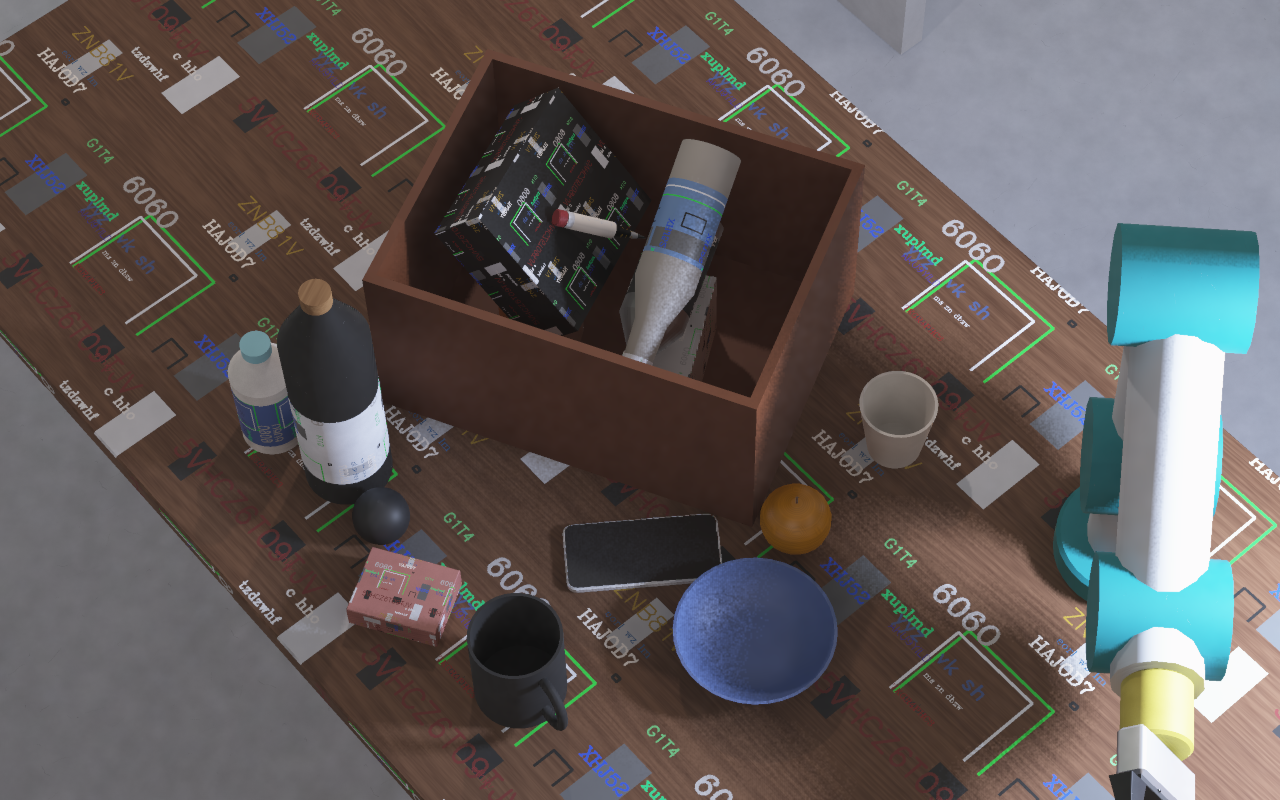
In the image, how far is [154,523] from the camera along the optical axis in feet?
12.582

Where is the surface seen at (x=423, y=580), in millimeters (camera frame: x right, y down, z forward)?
(-209, 174, 2782)

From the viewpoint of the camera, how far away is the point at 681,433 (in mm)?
2743

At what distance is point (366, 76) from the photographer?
3146 mm

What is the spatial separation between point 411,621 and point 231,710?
0.995 m

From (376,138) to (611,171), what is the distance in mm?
347

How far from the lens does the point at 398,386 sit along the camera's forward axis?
9.458 feet

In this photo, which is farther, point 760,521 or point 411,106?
point 411,106

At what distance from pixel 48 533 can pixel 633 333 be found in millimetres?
1358

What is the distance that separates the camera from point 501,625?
8.951 ft

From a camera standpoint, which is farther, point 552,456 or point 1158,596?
point 552,456

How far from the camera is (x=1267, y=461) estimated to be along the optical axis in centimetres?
386.1

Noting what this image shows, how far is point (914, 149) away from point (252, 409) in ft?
5.171

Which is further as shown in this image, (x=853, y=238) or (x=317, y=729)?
(x=317, y=729)

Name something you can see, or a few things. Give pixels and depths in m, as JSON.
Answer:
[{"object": "box", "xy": [404, 596], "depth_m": 2.773}]

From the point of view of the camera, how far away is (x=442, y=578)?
2.782m

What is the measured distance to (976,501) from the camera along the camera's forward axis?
2852mm

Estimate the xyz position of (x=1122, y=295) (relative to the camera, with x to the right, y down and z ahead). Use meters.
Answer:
(0.414, -0.090, 2.473)
